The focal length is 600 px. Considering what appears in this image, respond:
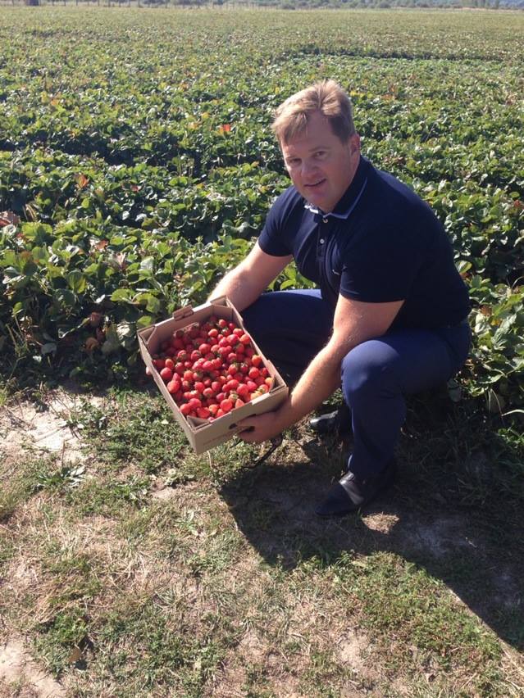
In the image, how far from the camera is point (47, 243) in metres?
5.18

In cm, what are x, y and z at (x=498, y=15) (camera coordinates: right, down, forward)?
(2239, -3149, 5659)

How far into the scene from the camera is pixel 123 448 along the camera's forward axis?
3729 mm

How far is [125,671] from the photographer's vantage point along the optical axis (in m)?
2.52

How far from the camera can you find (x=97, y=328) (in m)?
4.61

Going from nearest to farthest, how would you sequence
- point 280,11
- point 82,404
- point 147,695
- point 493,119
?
point 147,695, point 82,404, point 493,119, point 280,11

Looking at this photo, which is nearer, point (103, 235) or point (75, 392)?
point (75, 392)

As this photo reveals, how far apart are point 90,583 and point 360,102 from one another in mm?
10841

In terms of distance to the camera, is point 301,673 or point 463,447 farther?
point 463,447

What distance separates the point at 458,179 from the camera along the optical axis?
21.1 feet

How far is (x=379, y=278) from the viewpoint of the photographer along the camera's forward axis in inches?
113

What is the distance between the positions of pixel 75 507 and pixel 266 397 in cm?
128

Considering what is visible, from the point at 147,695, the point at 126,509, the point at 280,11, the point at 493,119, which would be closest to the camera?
the point at 147,695

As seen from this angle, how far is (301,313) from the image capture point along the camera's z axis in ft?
12.6

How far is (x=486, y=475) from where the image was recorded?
3471 mm

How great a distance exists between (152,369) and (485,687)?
2.12 m

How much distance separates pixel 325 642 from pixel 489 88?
48.3 ft

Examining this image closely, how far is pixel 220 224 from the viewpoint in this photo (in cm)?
607

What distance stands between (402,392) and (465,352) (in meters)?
0.57

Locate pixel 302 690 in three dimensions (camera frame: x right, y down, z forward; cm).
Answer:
(17, 140, 246)

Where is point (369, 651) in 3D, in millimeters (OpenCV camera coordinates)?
(466, 1314, 2598)

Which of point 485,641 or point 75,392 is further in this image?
point 75,392

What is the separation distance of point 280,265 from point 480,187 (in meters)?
3.98
